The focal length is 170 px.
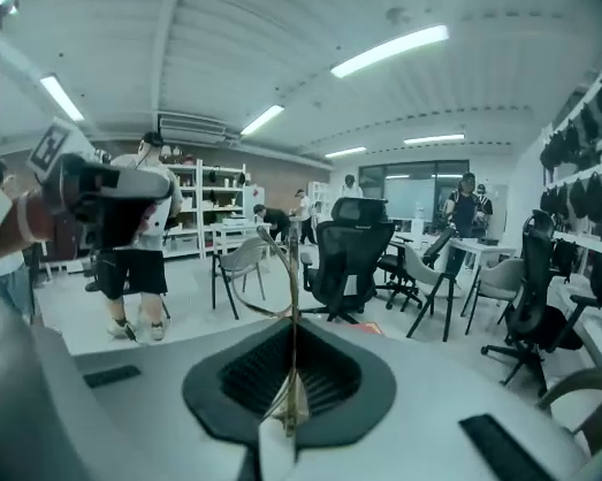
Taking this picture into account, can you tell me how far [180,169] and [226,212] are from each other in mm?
1360

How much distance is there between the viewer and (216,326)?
1.435m

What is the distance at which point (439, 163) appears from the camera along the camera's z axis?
3.733m

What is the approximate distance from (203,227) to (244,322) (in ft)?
8.238

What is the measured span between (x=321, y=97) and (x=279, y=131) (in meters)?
1.667

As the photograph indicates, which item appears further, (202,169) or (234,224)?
(202,169)

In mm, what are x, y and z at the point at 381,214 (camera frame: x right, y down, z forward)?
(501, -159, 1017)

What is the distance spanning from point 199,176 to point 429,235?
597.8 centimetres

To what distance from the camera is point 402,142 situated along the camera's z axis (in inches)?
146.49

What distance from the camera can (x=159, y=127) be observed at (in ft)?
8.110

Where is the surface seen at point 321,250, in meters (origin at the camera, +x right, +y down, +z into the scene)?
(0.133, 0.063, 1.108)

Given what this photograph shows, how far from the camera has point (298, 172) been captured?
207.85 inches

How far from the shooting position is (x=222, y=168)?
3.388 meters

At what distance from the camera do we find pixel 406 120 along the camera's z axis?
8.753 feet

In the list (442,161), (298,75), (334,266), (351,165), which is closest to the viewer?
(334,266)

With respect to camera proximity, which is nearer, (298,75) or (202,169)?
(298,75)

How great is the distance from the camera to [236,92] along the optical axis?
6.964ft

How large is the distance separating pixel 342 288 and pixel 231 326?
1.084 metres

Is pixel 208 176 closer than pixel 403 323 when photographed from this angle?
No

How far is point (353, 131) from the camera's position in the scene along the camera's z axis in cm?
352.7

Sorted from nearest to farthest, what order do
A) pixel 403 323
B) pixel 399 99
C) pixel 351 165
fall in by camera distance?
pixel 403 323 → pixel 399 99 → pixel 351 165

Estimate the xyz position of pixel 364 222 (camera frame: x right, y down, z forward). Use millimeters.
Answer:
(376, -105, 993)

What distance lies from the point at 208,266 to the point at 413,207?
17.840ft
